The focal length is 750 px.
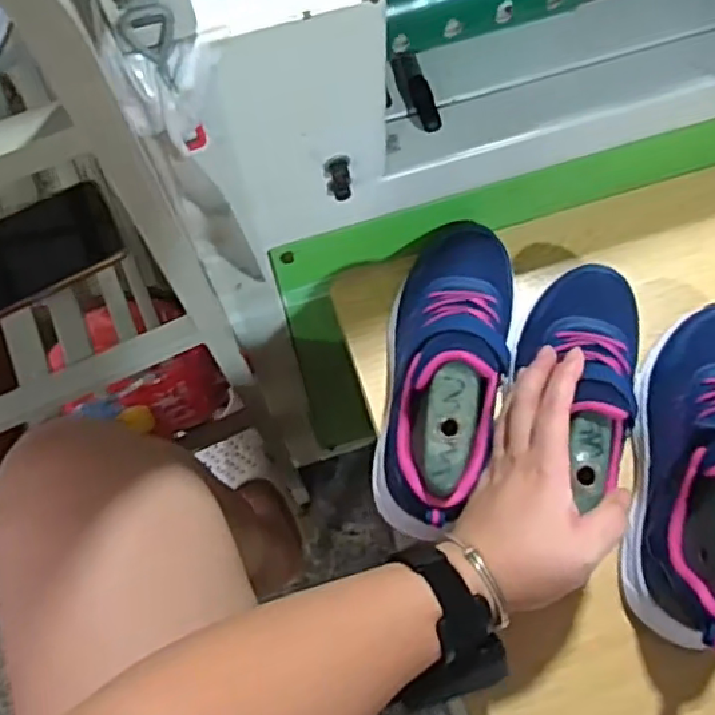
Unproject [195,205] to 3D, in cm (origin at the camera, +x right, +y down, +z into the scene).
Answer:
(-10.5, -10.1, 47.2)

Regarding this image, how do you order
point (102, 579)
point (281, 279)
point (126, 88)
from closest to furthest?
point (126, 88)
point (102, 579)
point (281, 279)

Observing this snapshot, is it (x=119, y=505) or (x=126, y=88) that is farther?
(x=119, y=505)

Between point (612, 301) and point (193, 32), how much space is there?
1.253 feet

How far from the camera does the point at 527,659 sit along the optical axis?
0.546 m

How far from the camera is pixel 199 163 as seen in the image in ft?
1.416

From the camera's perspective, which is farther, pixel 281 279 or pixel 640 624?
pixel 281 279

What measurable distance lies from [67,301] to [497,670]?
382 mm

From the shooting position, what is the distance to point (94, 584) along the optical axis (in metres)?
0.506

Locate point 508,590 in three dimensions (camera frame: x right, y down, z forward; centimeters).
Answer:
(8.7, 13.2, 45.2)

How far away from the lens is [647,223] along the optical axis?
0.690 meters

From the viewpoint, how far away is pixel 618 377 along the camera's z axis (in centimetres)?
51.4

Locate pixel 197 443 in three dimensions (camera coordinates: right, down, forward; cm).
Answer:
(-18.5, 9.2, 86.4)

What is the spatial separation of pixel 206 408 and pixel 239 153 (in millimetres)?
358

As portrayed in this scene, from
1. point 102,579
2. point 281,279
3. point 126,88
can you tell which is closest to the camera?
point 126,88

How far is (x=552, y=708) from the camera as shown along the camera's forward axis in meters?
0.537

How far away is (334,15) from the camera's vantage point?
368mm

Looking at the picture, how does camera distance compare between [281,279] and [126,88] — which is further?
[281,279]

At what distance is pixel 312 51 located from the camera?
39.0 cm

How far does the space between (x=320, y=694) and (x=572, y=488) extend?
190 millimetres

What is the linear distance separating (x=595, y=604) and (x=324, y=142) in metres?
0.373

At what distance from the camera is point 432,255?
23.78 inches

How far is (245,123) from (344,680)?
0.309 m
